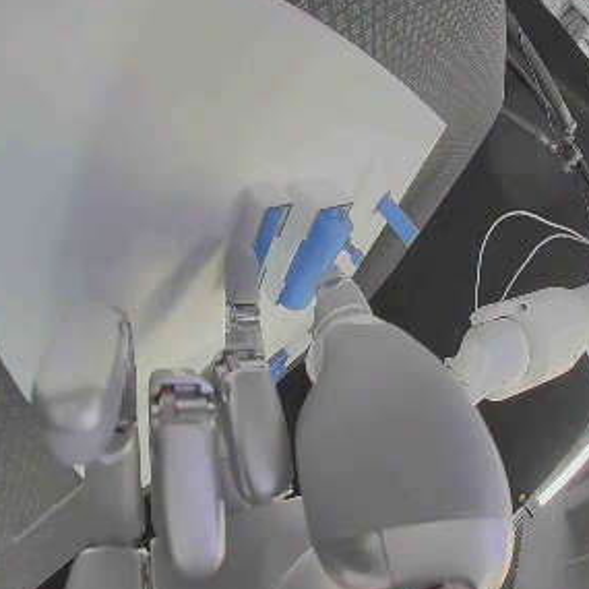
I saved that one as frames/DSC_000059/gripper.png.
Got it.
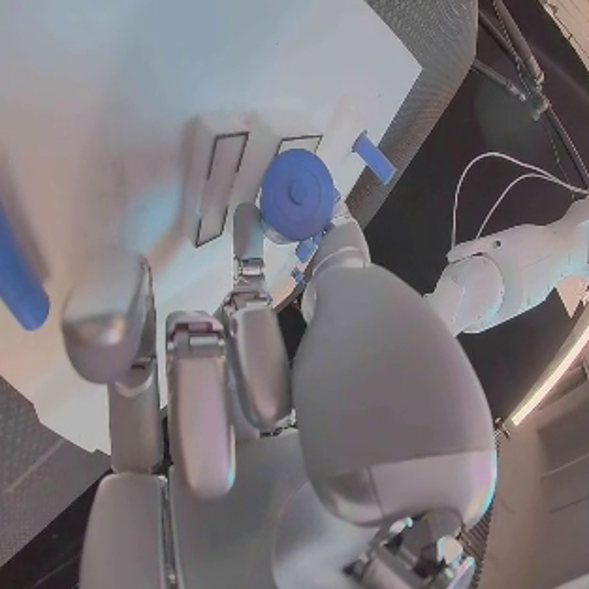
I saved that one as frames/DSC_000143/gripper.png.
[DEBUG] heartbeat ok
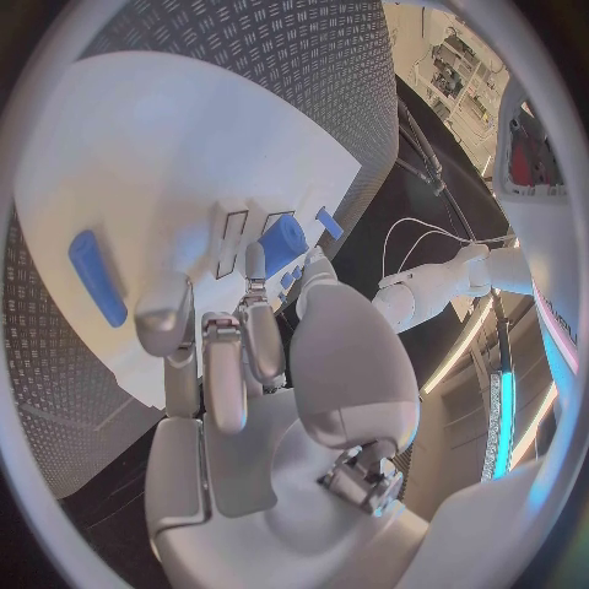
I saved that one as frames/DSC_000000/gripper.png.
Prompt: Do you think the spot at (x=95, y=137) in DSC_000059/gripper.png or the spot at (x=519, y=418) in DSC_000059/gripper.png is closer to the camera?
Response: Looks like the spot at (x=95, y=137) in DSC_000059/gripper.png.

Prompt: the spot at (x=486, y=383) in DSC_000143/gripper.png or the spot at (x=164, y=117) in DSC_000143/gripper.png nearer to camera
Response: Looks like the spot at (x=164, y=117) in DSC_000143/gripper.png.

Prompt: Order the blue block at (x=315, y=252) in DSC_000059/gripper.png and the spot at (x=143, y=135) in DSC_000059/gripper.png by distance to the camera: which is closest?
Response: Looks like the spot at (x=143, y=135) in DSC_000059/gripper.png.

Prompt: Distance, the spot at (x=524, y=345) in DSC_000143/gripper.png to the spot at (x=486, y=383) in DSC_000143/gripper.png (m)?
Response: 0.207 meters or so.

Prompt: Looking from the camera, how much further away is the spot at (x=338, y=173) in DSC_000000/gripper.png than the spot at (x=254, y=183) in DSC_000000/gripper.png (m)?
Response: Looks like 0.096 meters.

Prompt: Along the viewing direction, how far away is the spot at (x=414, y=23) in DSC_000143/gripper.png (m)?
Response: Its depth is about 0.150 meters.

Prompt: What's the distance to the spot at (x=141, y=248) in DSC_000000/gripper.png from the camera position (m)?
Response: About 0.071 meters from the camera.

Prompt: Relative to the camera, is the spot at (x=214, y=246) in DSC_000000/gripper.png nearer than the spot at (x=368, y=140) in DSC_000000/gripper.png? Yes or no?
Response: yes

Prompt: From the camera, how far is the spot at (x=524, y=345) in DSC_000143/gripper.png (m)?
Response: It's about 0.783 meters away.

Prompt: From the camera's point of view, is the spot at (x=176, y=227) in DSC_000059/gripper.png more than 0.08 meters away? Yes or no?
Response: yes

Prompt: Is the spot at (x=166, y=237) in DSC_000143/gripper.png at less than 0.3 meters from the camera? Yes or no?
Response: yes

